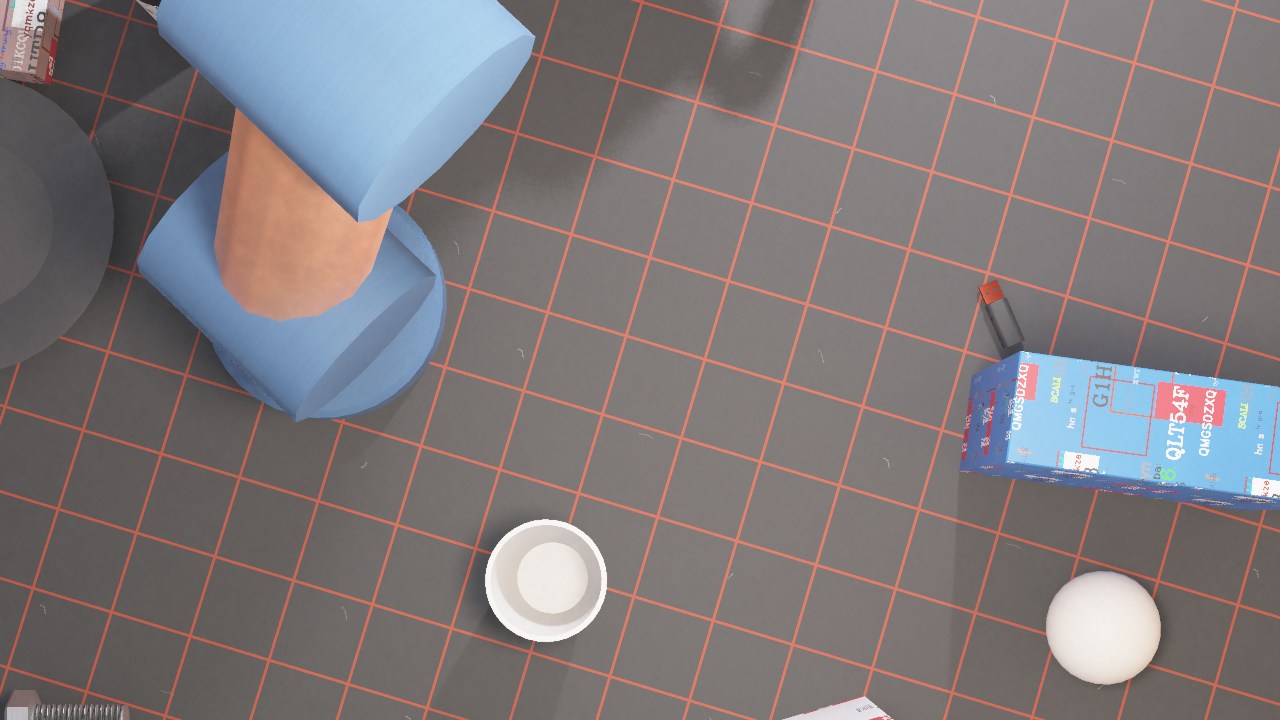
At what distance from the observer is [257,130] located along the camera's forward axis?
105.3 cm

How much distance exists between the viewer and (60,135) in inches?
57.29

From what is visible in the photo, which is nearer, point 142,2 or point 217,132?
point 142,2

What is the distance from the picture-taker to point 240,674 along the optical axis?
1444mm

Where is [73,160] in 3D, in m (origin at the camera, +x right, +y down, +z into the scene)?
(-0.346, -0.122, 1.455)

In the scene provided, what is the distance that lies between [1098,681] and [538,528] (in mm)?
340

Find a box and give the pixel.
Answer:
(1125, 431)

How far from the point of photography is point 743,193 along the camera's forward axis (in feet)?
4.796

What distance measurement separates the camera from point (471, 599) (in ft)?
4.742

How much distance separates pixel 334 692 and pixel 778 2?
19.76 inches

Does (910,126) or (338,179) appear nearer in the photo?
(338,179)

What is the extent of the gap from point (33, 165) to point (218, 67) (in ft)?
1.666

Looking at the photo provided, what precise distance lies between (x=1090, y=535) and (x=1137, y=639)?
0.088 m

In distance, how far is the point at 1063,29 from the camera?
1467 millimetres

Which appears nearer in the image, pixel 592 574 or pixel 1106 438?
pixel 1106 438

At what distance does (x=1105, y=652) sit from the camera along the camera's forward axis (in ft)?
4.515

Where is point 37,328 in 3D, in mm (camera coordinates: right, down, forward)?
(-366, -19, 1447)

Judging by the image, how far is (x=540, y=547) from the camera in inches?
56.82

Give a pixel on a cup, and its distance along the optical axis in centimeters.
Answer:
[546,580], 144.2 centimeters
